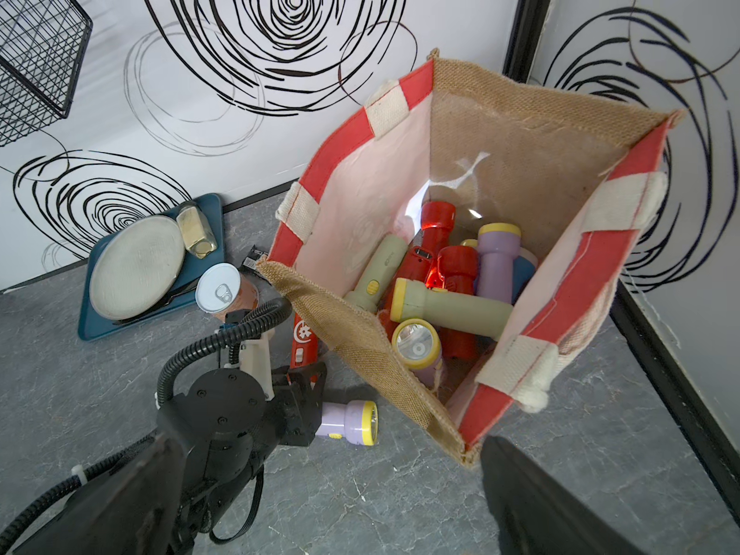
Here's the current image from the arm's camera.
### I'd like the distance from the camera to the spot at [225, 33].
Approximately 39.0 cm.

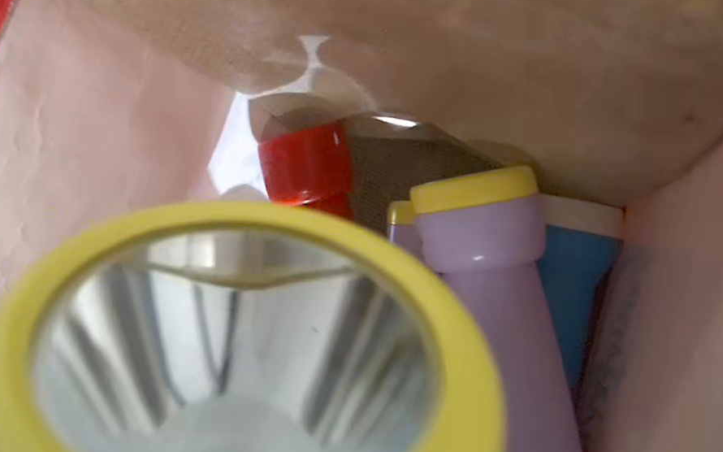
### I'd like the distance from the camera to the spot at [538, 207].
Approximately 22.4 cm.

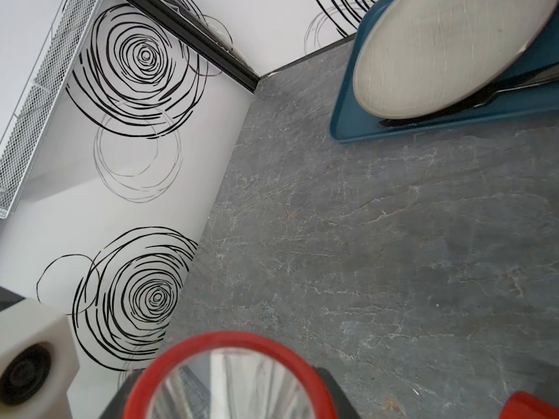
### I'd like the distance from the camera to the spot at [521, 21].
Approximately 32.8 cm.

